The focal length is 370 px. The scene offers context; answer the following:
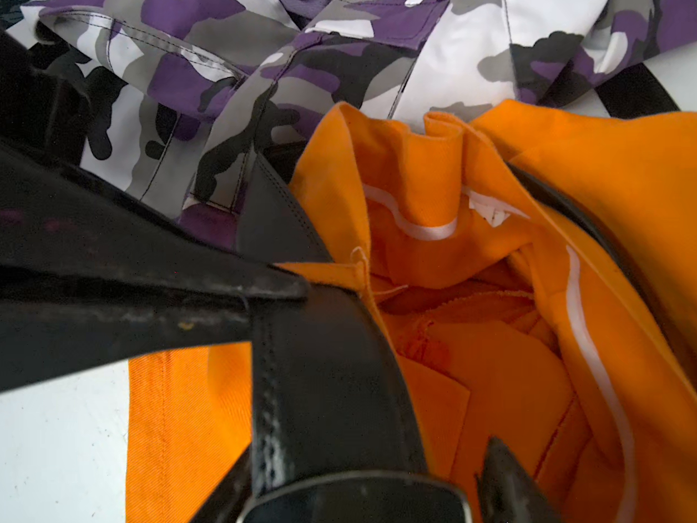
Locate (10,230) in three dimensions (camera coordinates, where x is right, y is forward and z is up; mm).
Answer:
(-58, 69, 5)

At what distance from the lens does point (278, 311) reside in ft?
0.305

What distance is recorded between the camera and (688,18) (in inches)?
9.62

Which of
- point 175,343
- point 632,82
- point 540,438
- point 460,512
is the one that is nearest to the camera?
point 460,512

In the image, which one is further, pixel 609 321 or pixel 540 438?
pixel 540 438

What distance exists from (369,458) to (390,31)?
26.0 centimetres

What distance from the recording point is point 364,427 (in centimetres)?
7.4

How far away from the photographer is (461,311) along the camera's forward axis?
0.204 m

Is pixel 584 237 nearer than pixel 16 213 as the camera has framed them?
No

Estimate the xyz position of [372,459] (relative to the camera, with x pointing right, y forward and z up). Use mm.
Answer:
(5, 70, -34)

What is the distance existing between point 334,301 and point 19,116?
0.322 ft

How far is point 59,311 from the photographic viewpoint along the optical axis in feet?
0.243

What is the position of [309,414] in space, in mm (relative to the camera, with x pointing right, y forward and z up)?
(-7, 75, -27)

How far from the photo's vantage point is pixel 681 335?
0.131 metres

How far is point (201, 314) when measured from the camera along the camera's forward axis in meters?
0.087

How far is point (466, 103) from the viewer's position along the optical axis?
228 mm

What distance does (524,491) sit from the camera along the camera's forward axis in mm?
73

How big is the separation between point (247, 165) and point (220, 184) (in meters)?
0.019

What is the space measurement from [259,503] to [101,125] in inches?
13.19

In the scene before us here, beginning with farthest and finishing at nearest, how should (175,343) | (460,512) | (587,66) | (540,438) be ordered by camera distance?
(587,66) → (540,438) → (175,343) → (460,512)

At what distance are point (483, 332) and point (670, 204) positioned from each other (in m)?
0.093

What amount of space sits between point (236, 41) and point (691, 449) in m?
0.371

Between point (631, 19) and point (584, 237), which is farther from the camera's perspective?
point (631, 19)
